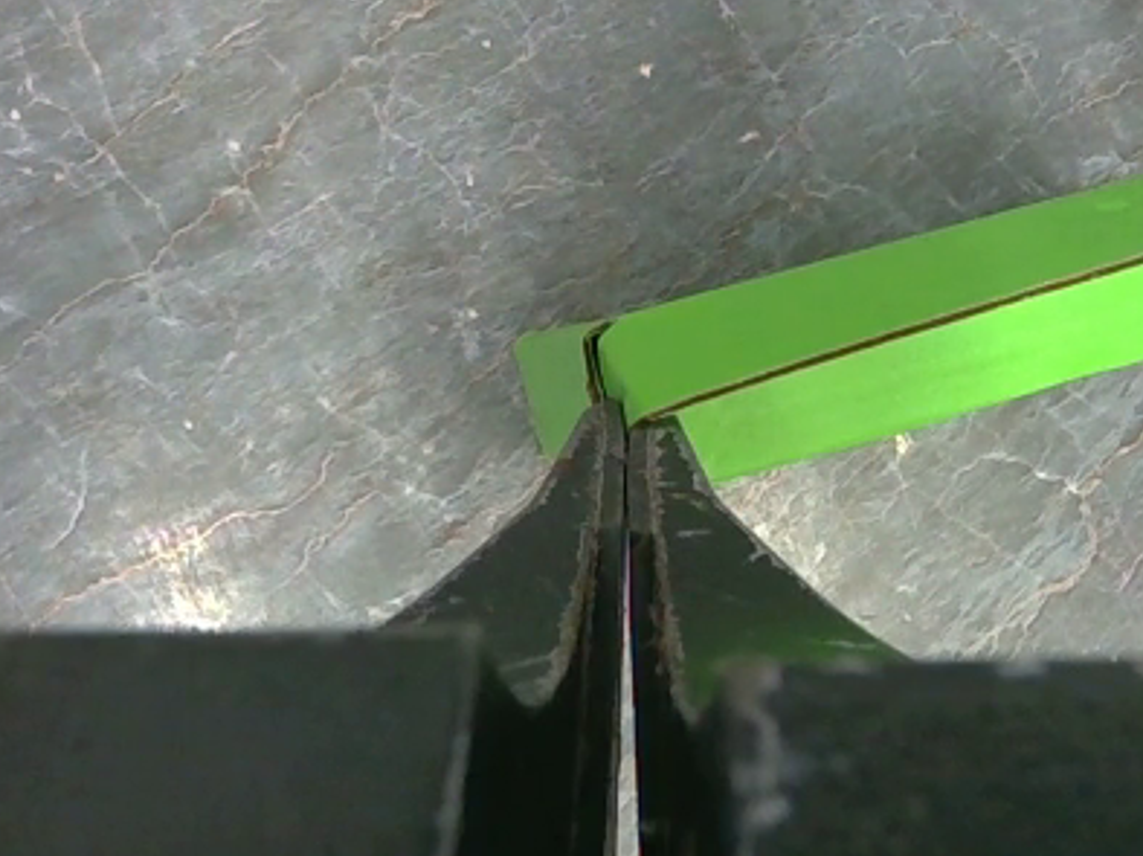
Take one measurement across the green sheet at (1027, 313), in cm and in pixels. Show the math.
True size ≈ 2.4 cm
Edges: (1002, 215), (1047, 386)
Size in pixels = √((1047 - 1002)² + (386 - 215)²) = 177 px
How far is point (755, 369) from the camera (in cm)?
13.3
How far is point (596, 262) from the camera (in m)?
0.235
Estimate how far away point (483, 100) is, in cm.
23.5
